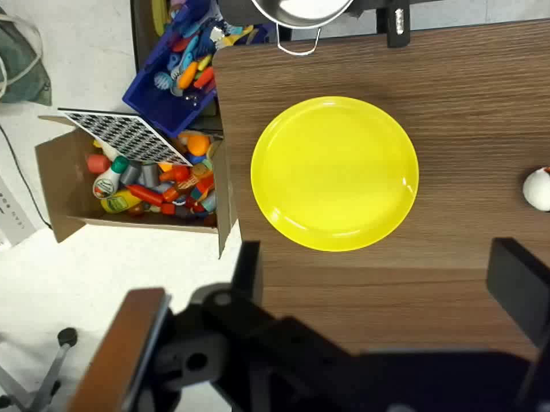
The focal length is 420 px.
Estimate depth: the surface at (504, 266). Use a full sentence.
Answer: The distance from the camera to the surface at (504, 266) is 14.5 cm.
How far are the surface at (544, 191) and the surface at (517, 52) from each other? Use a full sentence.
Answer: The distance of the surface at (544, 191) from the surface at (517, 52) is about 14.3 cm.
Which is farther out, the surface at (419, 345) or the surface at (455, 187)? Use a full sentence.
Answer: Looking at the surface at (419, 345) and the surface at (455, 187), the one further back is the surface at (419, 345).
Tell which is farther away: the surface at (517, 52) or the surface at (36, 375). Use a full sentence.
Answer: When the surface at (517, 52) and the surface at (36, 375) are compared by camera distance, the farther is the surface at (36, 375).
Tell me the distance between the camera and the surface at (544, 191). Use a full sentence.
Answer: The range from the camera to the surface at (544, 191) is 41.2 cm.
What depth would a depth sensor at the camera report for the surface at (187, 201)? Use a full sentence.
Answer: The surface at (187, 201) is at a depth of 132.6 cm.
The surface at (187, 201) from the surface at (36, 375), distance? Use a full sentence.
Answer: The surface at (36, 375) lies at a distance from the surface at (187, 201) of about 131.4 cm.
